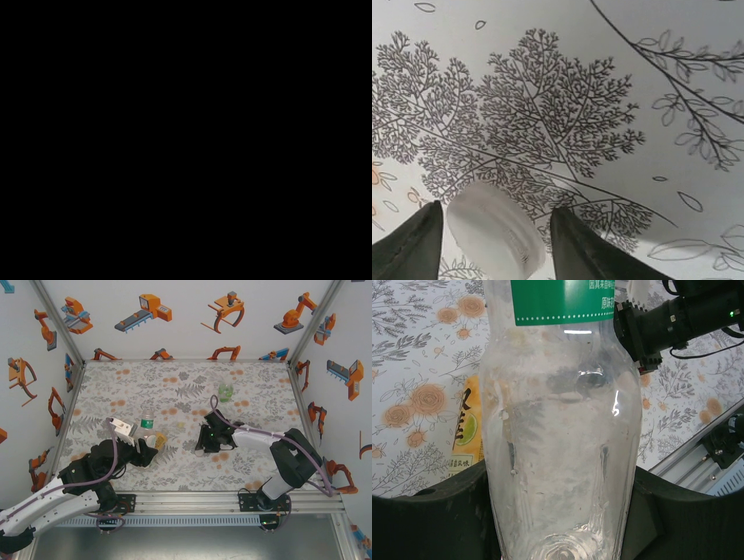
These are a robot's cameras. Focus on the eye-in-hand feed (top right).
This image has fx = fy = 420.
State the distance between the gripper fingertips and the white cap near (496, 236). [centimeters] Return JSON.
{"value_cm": 0.8}
